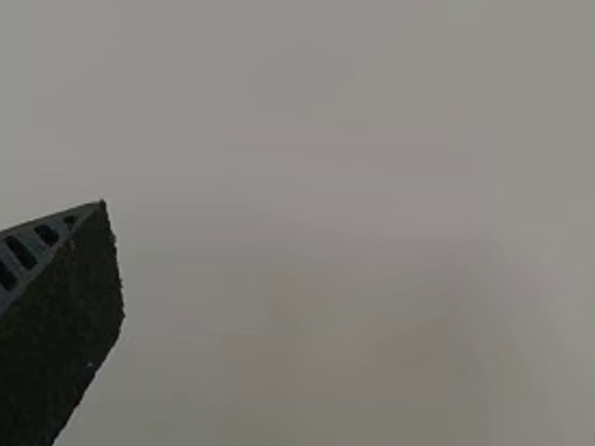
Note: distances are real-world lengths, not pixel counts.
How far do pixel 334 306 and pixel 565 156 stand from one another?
4.58 inches

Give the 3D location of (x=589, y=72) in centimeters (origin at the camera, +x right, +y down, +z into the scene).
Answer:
(13.1, -6.8, 36.9)

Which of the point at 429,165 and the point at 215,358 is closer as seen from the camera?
the point at 215,358

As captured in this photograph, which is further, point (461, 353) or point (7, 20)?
point (7, 20)

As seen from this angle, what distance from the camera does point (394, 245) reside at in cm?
32.7

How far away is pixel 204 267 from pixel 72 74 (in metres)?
0.132

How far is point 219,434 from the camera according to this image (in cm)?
29.0

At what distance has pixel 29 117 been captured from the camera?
1.299ft

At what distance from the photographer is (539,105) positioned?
0.361 metres

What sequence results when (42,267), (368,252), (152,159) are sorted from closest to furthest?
(42,267) < (368,252) < (152,159)

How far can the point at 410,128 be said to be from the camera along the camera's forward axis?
1.187 feet

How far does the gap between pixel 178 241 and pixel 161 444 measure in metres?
0.083

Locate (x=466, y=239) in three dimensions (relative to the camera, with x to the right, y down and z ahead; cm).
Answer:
(6.5, 0.6, 32.3)

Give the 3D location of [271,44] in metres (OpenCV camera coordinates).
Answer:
(-0.011, -0.083, 0.405)

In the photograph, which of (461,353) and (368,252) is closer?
(461,353)

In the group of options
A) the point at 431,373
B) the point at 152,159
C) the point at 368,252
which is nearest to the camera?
the point at 431,373

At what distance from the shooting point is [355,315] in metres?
0.310

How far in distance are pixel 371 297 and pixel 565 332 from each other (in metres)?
0.072

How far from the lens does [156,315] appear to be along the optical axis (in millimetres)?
323

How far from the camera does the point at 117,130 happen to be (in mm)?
384

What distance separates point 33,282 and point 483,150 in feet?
0.881

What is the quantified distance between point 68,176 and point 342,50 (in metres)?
0.132

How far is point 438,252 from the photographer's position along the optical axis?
32.2 cm
